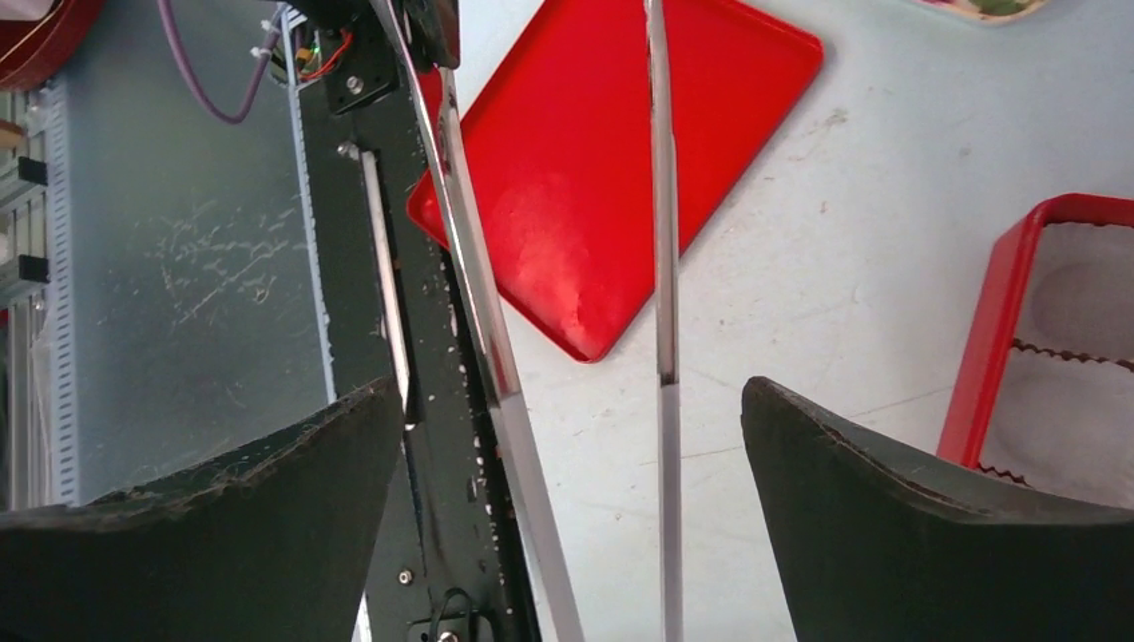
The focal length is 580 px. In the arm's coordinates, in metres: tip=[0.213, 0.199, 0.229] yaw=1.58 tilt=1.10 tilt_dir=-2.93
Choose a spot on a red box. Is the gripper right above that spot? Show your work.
Red box: at (1077, 207)
Going straight down, the gripper lands at: (709, 409)
Error right in the image ~ 0.176 m
Error up in the image ~ 0.084 m
Image right, in the arm's axes = (cos(yaw), sin(yaw)) = (cos(1.58), sin(1.58)) = (-0.009, 1.000)
Image up, in the arm's axes = (-sin(yaw), cos(yaw)) = (-1.000, -0.009)
Move = error right * image right + error up * image up = 0.176 * (-0.009, 1.000) + 0.084 * (-1.000, -0.009) = (-0.086, 0.175) m
New position = tip + move = (0.213, 0.199) + (-0.086, 0.175) = (0.127, 0.374) m
Distance to move = sqrt((-0.086)**2 + 0.175**2) = 0.195 m
Lined up (within 0.02 m)? 0.195 >= 0.02, so no
